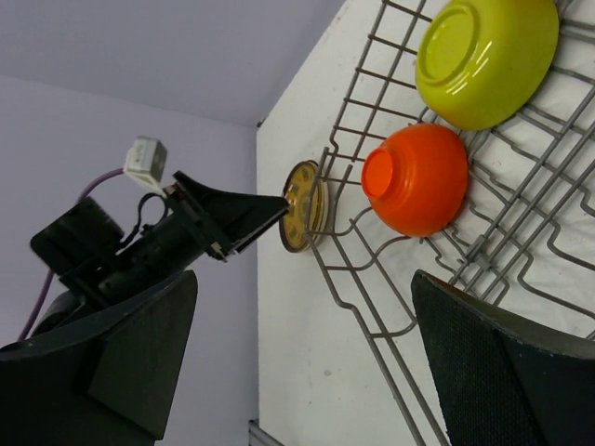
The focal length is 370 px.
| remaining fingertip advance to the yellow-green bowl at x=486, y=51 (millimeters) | 175 |
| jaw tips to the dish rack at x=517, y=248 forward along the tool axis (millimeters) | 85 |
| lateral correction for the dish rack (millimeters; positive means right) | 165 |
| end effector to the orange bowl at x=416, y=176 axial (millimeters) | 154 |
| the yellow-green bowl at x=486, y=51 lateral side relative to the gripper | right |
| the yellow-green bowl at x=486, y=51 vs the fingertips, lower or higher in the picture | higher |
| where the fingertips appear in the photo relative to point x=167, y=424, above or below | above |
